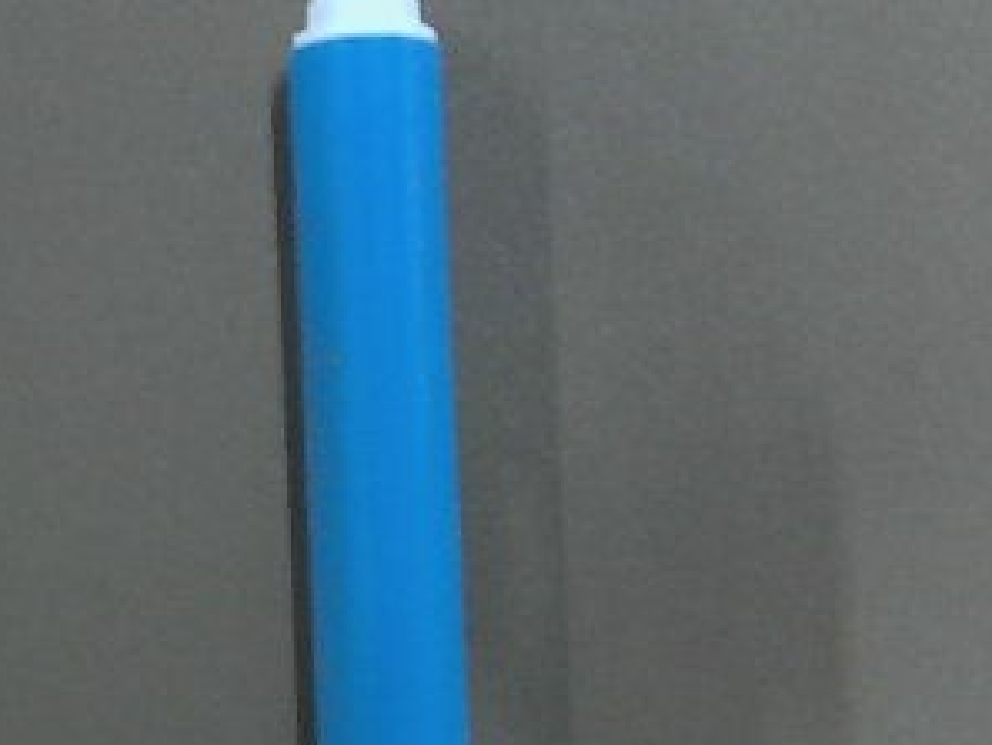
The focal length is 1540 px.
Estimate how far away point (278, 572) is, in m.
0.159
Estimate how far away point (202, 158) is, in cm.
16.1
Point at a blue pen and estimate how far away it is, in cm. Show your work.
Location: (362, 81)
Opposite edges: (309, 517), (455, 510)
Size in pixels = √((455 − 309)² + (517 − 510)²) = 146 px
Real size ≈ 1.4 cm
Depth = focal length × real size ÷ size in pixels = 1540 × 1.4 ÷ 146 = 14.8 cm
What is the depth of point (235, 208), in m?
0.160
